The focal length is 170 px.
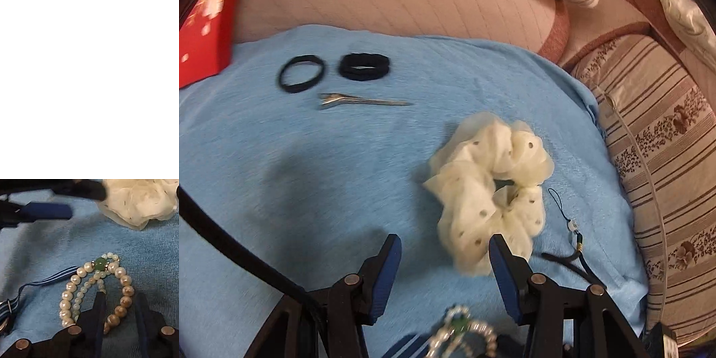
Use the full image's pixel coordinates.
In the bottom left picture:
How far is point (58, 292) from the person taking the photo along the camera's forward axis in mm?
166

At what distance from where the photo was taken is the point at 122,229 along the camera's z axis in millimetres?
165

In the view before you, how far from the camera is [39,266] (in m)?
0.196

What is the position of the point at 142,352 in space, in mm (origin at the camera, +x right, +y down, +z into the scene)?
(24, 41, 75)

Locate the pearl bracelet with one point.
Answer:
(93, 279)

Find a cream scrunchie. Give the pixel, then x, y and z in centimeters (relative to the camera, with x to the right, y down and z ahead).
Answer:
[149, 189], at (5.2, -6.9, 13.4)

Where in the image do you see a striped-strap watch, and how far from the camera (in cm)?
(4, 313), 17.2 cm

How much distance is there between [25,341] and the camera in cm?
7.7

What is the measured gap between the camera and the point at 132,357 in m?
0.105

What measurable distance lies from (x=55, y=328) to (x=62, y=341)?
75 millimetres

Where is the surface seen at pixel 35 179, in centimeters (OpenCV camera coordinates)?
(-3.5, -5.2, 9.2)

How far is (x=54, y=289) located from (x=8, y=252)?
0.391ft

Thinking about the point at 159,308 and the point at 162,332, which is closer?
the point at 162,332

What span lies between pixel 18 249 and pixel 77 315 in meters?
0.138

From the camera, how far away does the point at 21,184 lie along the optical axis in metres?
0.092

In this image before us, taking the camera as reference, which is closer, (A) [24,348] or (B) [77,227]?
(A) [24,348]

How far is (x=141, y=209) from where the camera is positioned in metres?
0.135

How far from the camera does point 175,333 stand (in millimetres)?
71

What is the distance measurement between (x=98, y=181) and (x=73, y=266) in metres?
0.084

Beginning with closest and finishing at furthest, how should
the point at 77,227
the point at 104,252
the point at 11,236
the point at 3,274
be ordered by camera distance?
1. the point at 104,252
2. the point at 77,227
3. the point at 3,274
4. the point at 11,236
